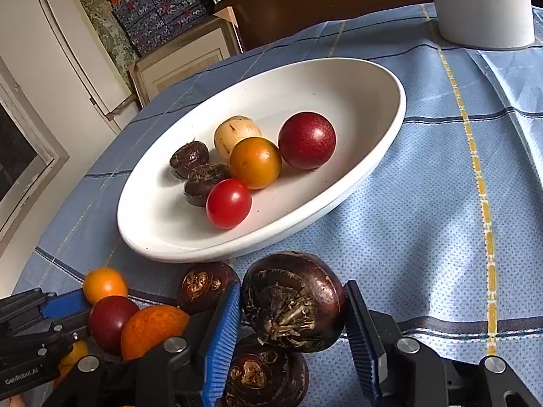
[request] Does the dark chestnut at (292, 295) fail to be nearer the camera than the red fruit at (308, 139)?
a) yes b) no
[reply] b
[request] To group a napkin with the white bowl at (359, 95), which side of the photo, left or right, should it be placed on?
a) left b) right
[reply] b
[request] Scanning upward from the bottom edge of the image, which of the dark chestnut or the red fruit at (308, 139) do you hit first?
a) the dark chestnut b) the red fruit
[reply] a
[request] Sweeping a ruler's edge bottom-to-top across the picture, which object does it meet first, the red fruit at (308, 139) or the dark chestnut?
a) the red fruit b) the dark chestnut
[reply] b
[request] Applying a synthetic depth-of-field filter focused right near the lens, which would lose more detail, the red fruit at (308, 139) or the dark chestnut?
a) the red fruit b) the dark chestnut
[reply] a
